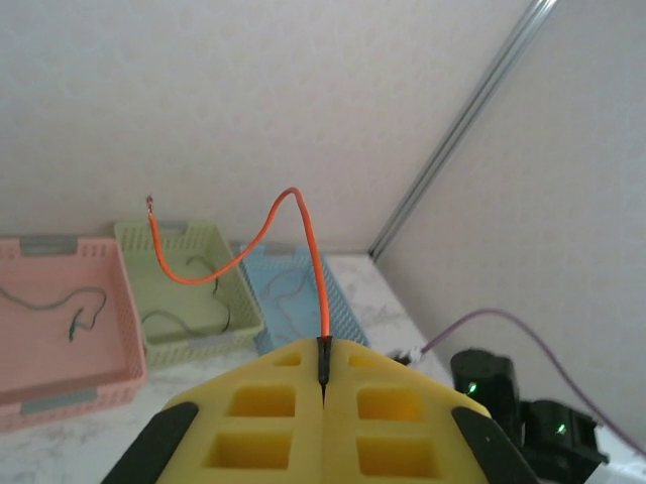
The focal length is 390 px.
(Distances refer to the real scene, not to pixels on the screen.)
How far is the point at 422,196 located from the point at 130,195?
74.0 centimetres

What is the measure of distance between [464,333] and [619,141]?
1.753ft

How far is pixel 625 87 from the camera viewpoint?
0.722 m

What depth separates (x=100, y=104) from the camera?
1.981 feet

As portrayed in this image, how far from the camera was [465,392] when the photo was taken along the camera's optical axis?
0.445m

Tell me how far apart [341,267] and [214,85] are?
0.598 m

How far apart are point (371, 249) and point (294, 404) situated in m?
1.181

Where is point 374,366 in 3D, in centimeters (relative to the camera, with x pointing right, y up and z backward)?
(1.1, -2.5, -7.8)

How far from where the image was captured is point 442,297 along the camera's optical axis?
3.455 ft

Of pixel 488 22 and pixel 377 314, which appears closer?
pixel 488 22

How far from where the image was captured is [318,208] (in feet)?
3.291

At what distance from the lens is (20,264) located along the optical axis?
2.124ft

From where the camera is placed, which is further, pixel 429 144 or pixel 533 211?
pixel 429 144

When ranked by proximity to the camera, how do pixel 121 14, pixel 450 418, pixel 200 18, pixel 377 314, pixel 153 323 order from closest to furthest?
pixel 450 418, pixel 121 14, pixel 200 18, pixel 153 323, pixel 377 314

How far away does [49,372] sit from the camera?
58.0 cm

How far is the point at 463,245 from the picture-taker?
1002mm

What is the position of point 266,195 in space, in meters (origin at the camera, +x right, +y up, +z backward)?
(-0.123, 0.104, -0.892)
